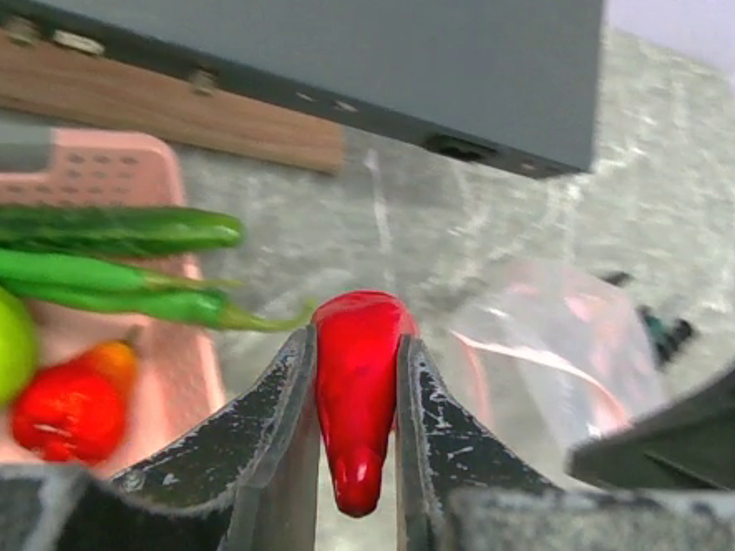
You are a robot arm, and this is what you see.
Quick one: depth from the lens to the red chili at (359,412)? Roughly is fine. 12 centimetres
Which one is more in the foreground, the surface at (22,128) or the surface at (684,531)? The surface at (684,531)
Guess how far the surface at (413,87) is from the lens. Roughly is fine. 32 centimetres
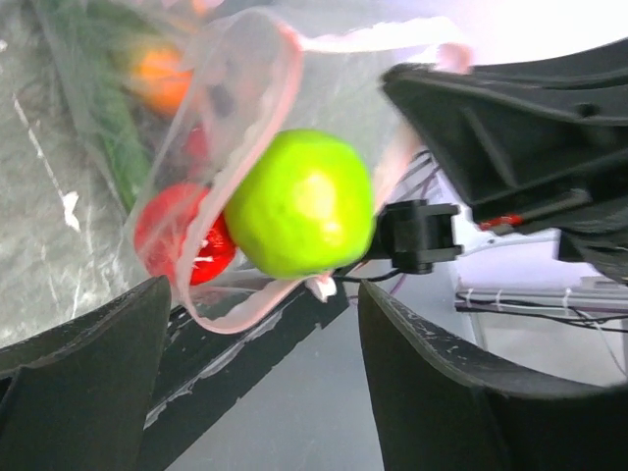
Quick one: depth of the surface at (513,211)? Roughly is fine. 21 centimetres
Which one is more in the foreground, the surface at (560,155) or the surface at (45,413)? The surface at (45,413)
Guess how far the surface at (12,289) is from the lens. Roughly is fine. 30 centimetres
